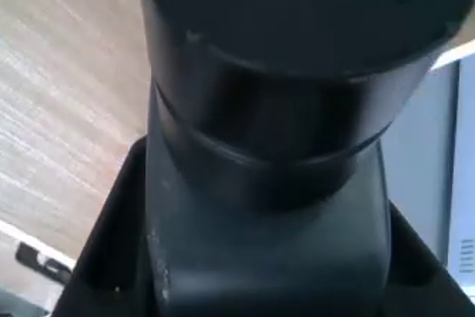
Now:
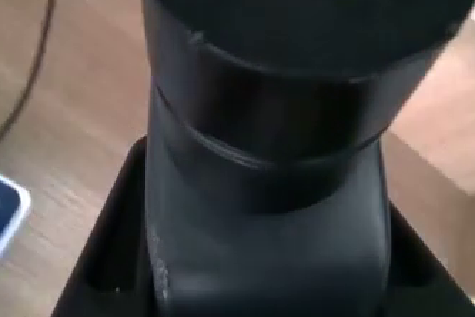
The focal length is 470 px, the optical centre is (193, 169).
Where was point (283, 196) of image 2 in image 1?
on the gripper
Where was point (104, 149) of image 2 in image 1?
out of view
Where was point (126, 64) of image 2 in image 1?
out of view
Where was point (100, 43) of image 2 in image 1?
out of view
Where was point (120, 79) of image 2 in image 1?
out of view
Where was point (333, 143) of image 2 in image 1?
on the gripper
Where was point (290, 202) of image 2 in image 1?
on the gripper
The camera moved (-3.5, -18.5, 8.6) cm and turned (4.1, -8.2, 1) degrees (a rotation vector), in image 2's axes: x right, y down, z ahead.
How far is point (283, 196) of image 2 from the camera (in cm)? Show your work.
Match in image 1: it moves with the camera, so can't triangulate
Estimated depth ≈ 6.5 cm
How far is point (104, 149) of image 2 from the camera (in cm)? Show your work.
Match in image 1: out of view, so can't triangulate
Estimated depth ≈ 38.6 cm
